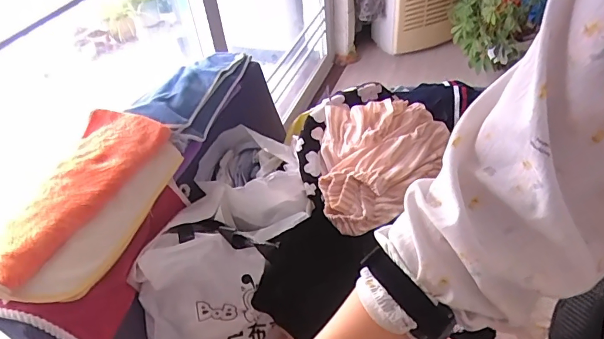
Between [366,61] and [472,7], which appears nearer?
[472,7]

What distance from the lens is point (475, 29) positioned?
188.1 centimetres

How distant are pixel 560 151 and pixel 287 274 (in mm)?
555

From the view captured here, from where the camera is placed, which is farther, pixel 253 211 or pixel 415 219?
pixel 253 211

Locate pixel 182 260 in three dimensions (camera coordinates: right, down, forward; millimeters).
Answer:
(-197, 150, 714)

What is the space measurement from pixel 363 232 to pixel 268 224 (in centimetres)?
18.0

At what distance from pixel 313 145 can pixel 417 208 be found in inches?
21.02

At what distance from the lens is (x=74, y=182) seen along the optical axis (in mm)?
692

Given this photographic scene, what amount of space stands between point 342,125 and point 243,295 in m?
0.373

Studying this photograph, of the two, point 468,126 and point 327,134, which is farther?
point 327,134

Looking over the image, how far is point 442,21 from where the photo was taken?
2146 millimetres

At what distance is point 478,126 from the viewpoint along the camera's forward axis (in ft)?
1.117

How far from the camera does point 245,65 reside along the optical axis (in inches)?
39.55

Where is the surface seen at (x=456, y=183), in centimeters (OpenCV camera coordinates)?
(11.5, 1.0, 32.3)

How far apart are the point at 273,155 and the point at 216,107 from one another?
6.41 inches

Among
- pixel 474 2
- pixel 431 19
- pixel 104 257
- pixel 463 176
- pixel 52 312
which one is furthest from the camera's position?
pixel 431 19

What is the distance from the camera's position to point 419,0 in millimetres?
2039

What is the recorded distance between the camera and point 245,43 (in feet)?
7.511

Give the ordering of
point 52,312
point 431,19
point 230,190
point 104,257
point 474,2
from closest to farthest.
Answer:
point 52,312 → point 104,257 → point 230,190 → point 474,2 → point 431,19

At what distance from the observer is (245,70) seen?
99.2 centimetres

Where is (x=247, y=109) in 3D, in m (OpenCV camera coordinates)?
(-0.123, -0.136, 0.977)

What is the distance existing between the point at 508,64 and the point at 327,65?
809mm

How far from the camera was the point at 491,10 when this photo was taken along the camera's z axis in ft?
5.809
